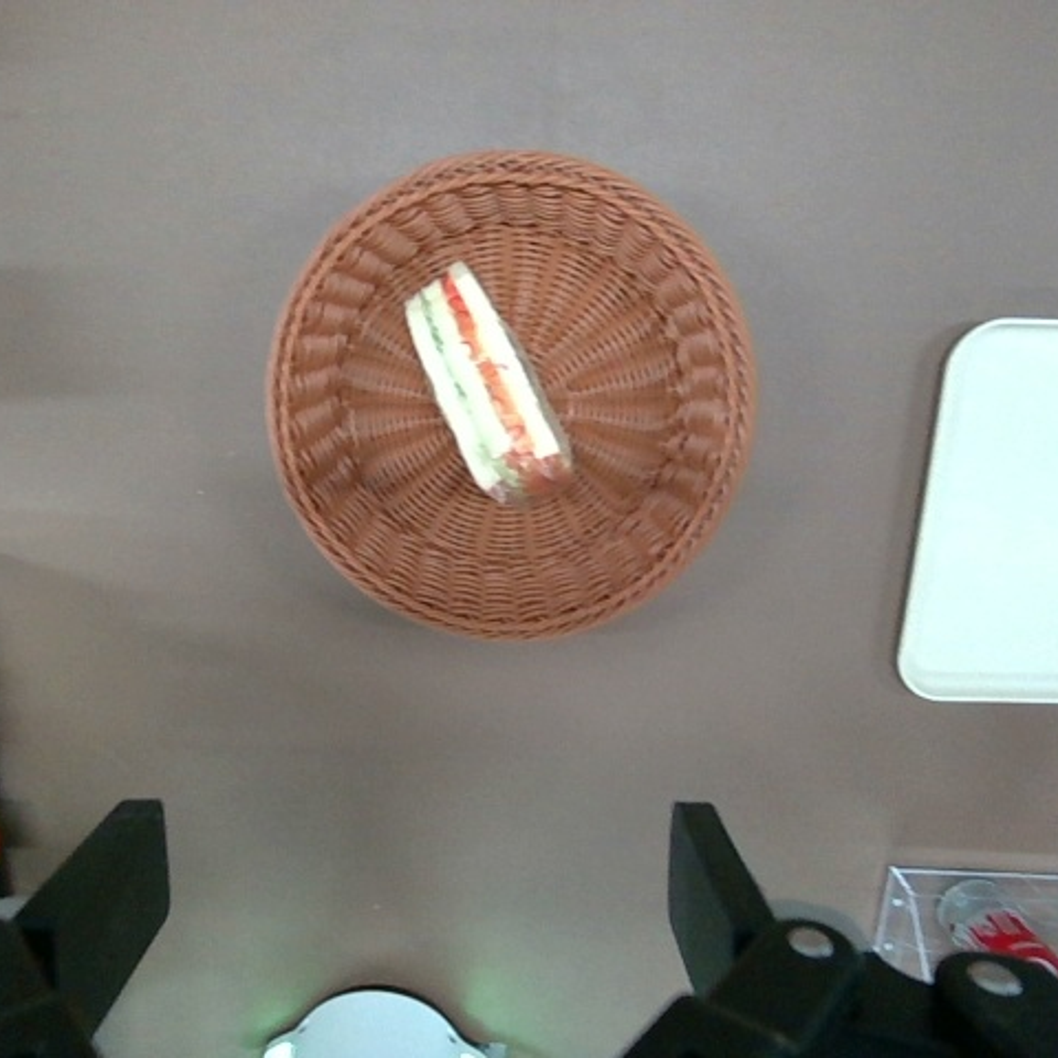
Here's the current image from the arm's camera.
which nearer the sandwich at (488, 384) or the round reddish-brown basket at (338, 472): sandwich
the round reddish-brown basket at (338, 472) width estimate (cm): 29
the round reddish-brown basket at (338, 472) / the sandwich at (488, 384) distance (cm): 14
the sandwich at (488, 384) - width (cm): 5
